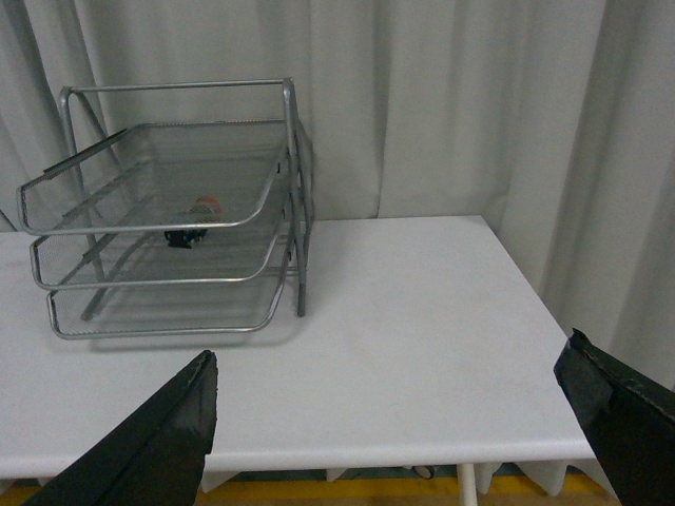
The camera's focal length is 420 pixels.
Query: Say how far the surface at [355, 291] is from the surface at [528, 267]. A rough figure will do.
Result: 339 millimeters
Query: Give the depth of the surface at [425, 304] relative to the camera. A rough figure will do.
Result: 552 millimeters
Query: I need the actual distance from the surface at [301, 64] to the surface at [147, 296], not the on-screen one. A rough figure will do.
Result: 399 millimeters
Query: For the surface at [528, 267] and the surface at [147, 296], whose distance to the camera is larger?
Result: The surface at [528, 267]
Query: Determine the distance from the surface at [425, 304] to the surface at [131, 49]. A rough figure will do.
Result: 545 millimeters
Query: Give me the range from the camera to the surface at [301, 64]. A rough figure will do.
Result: 611 millimeters
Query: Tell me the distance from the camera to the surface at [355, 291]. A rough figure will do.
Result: 579 millimeters
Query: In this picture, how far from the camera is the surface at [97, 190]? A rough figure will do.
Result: 590 millimeters
